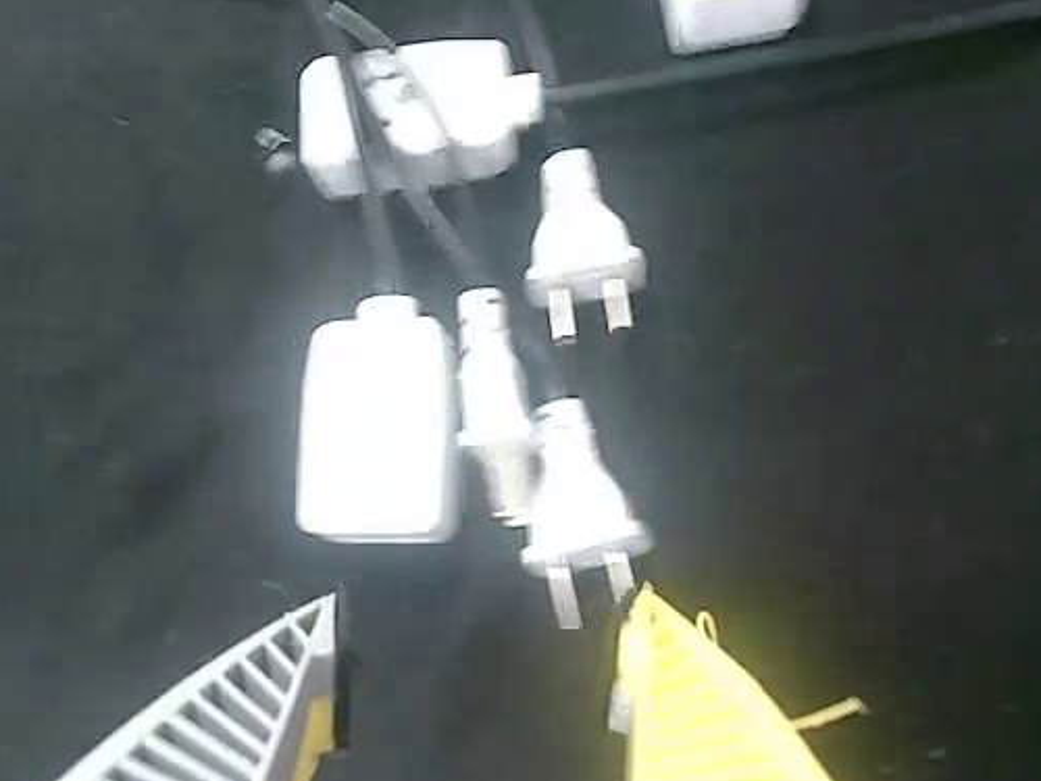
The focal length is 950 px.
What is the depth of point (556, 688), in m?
0.197
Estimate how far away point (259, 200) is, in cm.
24.8
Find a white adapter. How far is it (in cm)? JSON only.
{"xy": [421, 103], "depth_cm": 22.1}
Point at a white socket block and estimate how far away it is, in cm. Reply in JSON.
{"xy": [377, 425], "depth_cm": 20.0}
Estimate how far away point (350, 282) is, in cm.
23.4
